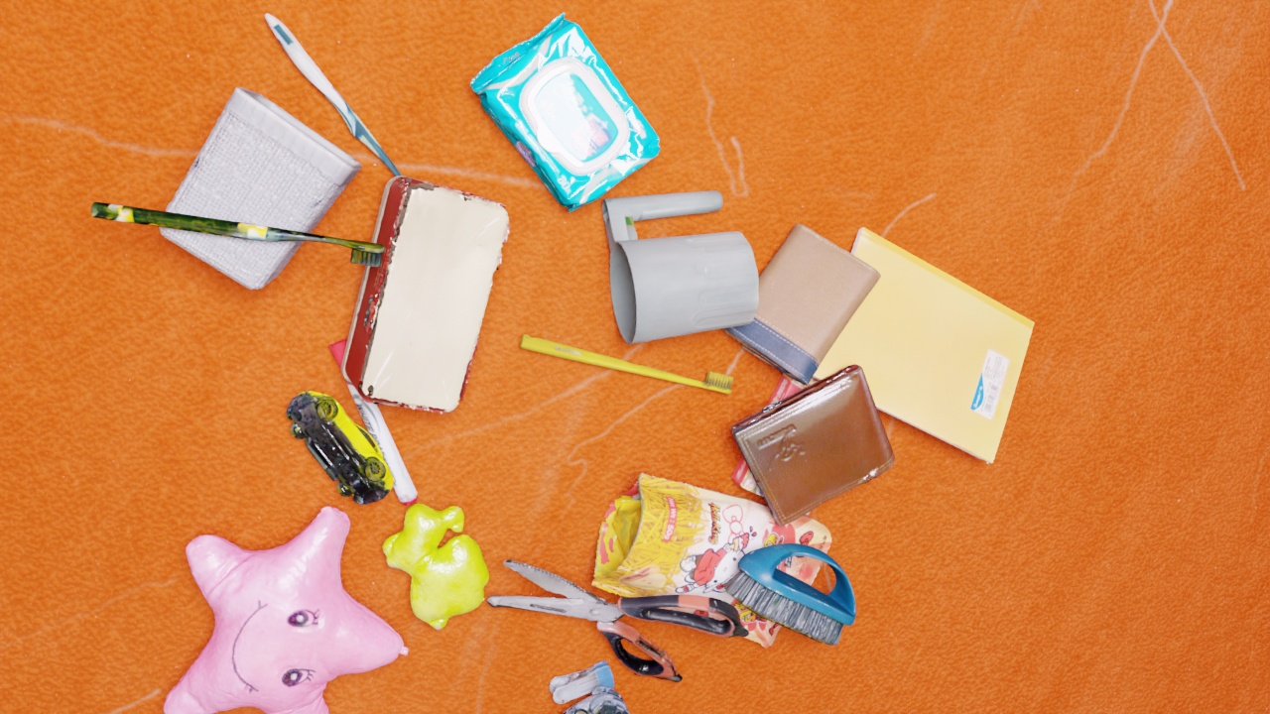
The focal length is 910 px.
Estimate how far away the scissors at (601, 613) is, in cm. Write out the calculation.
Edges: (502, 596), (722, 636)
True span across the line of sight ≈ 19.2 cm
Span in pixels = sqrt((722 - 502)^2 + (636 - 596)^2) = 224 px
Depth = focal length * true span / span in pixels = 910 * 19.2 / 224 = 78.0 cm
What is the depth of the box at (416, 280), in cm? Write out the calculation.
Edges: (452, 188), (397, 405)
True span across the line of sight ≈ 16.9 cm
Span in pixels = sqrt((452 - 397)^2 + (405 - 188)^2) = 224 px
Depth = focal length * true span / span in pixels = 910 * 16.9 / 224 = 68.7 cm
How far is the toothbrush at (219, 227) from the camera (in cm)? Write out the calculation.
Edges: (91, 205), (382, 257)
True span across the line of sight ≈ 19.9 cm
Span in pixels = sqrt((382 - 91)^2 + (257 - 205)^2) = 296 px
Depth = focal length * true span / span in pixels = 910 * 19.9 / 296 = 61.2 cm
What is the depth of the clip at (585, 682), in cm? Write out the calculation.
Edges: (551, 693), (612, 673)
True span across the line of sight ≈ 5.8 cm
Span in pixels = sqrt((612 - 551)^2 + (693 - 673)^2) = 64 px
Depth = focal length * true span / span in pixels = 910 * 5.8 / 64 = 82.5 cm
